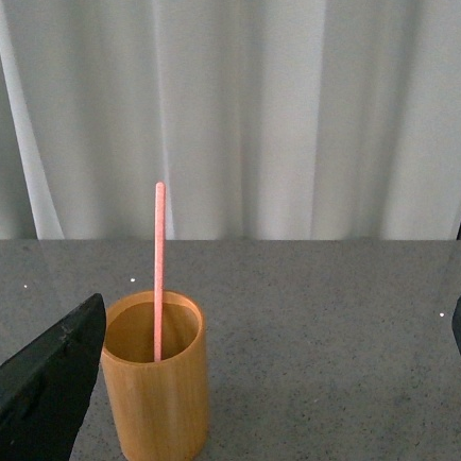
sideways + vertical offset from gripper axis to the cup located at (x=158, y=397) Go 2.5in to the left and 7.8in down.
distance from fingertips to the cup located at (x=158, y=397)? Around 9.4in, I'd say.
